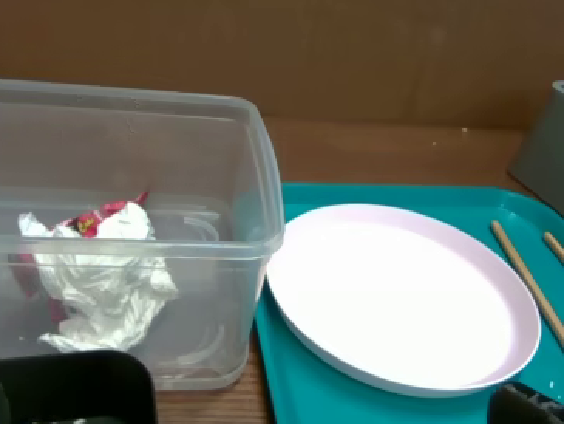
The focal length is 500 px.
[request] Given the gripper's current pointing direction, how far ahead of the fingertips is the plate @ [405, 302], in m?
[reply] 0.224 metres
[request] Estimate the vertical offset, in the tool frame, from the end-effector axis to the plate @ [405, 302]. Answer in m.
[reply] Down 0.133 metres
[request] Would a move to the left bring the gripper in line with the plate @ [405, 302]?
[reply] Nope
